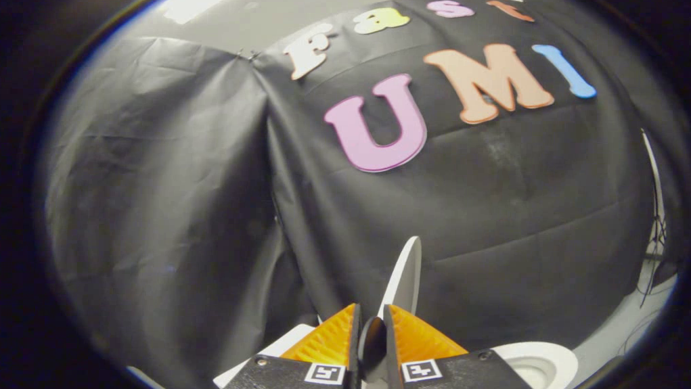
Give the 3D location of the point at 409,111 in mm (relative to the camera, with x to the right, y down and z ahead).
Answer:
(171, -269, 552)

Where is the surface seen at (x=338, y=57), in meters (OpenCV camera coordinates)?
(-0.052, -0.627, 0.704)

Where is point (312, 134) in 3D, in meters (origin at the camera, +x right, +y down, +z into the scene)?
(-0.119, -0.239, 0.725)

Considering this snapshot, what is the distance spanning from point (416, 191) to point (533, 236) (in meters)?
0.341

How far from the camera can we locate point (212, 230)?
0.458m

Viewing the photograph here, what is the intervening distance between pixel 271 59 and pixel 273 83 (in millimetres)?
302

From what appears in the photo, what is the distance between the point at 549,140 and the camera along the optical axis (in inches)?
14.30

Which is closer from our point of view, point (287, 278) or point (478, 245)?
point (478, 245)

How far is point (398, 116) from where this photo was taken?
56.9 cm

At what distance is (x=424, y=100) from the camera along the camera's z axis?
1.752 ft

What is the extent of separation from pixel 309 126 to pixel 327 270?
55.5 centimetres

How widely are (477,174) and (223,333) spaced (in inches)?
30.46

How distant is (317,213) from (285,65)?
2.996ft

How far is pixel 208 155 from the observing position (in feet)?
1.878

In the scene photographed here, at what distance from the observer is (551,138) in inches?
14.12

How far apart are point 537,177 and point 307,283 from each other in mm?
715

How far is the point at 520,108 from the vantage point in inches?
15.82

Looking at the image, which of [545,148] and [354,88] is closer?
[545,148]

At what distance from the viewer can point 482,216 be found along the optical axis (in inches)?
17.49

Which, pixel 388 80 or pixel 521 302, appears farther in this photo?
pixel 388 80

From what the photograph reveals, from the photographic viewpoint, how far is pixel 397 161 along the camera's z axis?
22.07 inches
